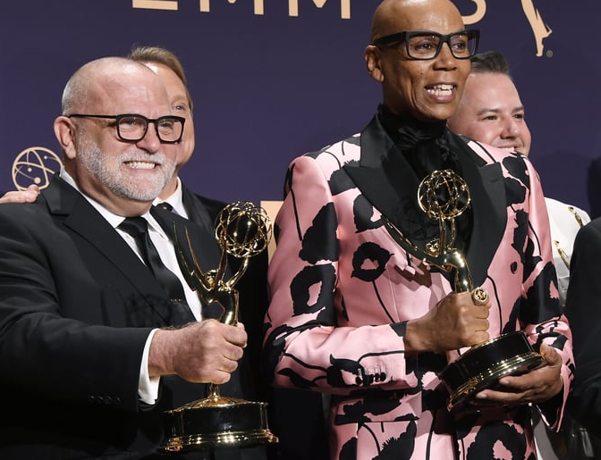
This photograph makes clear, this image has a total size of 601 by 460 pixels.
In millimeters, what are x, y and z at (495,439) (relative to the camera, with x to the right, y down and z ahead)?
(389, 418, 4329)

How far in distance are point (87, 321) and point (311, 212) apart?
508 millimetres

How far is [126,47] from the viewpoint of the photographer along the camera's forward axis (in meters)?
6.60

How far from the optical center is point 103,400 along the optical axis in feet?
13.3

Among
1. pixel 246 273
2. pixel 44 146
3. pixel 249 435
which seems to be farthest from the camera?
pixel 44 146

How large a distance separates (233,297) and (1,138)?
2475mm

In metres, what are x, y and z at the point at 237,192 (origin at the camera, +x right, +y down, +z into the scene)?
(-0.20, -0.12, 6.80)

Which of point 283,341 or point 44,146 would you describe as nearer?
point 283,341

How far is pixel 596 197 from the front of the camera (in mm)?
7574

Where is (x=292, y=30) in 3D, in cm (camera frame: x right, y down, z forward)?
(-2, -65, 704)

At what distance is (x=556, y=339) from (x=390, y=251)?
1.25 ft

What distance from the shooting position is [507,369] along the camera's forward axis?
383cm

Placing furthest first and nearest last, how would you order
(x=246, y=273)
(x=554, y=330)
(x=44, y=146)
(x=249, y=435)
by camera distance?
1. (x=44, y=146)
2. (x=246, y=273)
3. (x=554, y=330)
4. (x=249, y=435)

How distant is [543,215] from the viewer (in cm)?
471

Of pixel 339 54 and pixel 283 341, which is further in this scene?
pixel 339 54

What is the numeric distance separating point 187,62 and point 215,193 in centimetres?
42

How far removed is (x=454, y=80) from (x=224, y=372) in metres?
1.13

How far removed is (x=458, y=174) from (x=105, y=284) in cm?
80

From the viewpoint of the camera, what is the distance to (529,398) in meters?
4.13

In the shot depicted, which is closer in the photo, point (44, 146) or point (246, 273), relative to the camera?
point (246, 273)

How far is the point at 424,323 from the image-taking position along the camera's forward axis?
4097mm

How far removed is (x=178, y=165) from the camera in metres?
6.13

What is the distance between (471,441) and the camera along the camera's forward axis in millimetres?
4286
